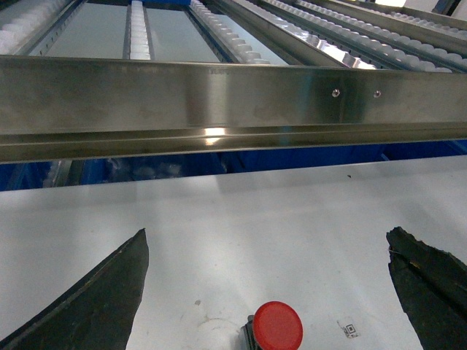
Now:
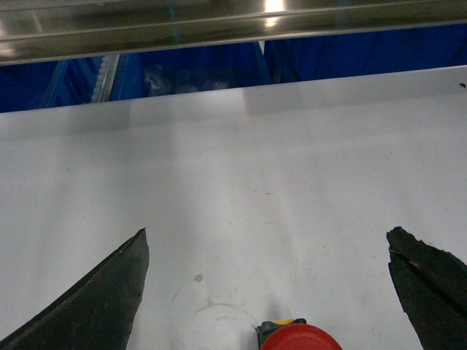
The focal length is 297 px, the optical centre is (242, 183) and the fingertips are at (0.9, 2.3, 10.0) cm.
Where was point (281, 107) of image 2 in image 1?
[242, 188]
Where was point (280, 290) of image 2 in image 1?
[252, 306]
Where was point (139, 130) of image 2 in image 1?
[143, 203]
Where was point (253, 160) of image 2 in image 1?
[227, 223]
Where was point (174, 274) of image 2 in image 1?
[180, 301]
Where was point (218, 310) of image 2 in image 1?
[213, 322]
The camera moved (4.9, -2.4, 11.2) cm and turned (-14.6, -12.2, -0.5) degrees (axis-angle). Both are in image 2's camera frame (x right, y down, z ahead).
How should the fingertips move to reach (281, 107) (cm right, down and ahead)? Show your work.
Same point in image 1: (242, 188)
Lens distortion: small
Corrected for the turn = (242, 188) rotated by (14.6, 12.2, 0.5) degrees = (308, 110)
Disparity in x = 308 - 281 = 27 px
Pixels from centre = 308 - 242 = 66 px
Depth = (focal length * move right - pixels from centre * move ahead) / disparity = (297 * 4.9 - 66 * 11.2) / 27 = (1455.3 - 739.2) / 27 = 716.1 / 27 = 26.5 cm
Right of the camera = (x - centre x) * depth / focal length = (281 - 242) * 26.5 / 297 = 3.5 cm
Down from the camera = (y - centre y) * depth / focal length = (107 - 183) * 26.5 / 297 = -6.8 cm
From the fingertips = (right, down, depth) - fingertips = (3.5, -6.8, 26.5) - (0.9, 2.3, 10.0) = (2.6, -9.1, 16.5) cm
If I closed now, would that point be between the fingertips? no
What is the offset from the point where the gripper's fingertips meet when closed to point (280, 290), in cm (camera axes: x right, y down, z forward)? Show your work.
Same point in image 1: (252, 306)
Lens distortion: small
Corrected for the turn = (252, 306) rotated by (14.6, 12.2, 0.5) degrees = (313, 227)
Disparity in y = 227 - 290 = -63 px
Pixels from centre = 227 - 183 = 44 px
Depth = (focal length * move down - pixels from centre * move ahead) / disparity = (297 * (-2.4) - 44 * 11.2) / (-63) = (-712.8 - 492.8) / (-63) = -1205.6 / (-63) = 19.1 cm
Right of the camera = (x - centre x) * depth / focal length = (280 - 242) * 19.1 / 297 = 2.4 cm
Down from the camera = (y - centre y) * depth / focal length = (290 - 183) * 19.1 / 297 = 6.9 cm
From the fingertips = (right, down, depth) - fingertips = (2.4, 6.9, 19.1) - (0.9, 2.3, 10.0) = (1.5, 4.6, 9.1) cm
If I closed now, would that point be between the fingertips? no
